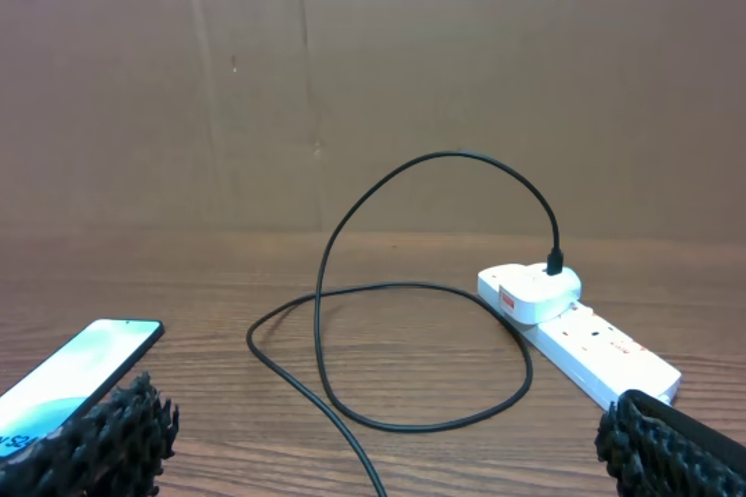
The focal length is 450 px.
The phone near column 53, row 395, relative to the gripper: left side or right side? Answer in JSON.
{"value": "left"}

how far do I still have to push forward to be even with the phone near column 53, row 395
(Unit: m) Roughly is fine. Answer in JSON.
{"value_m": 0.20}

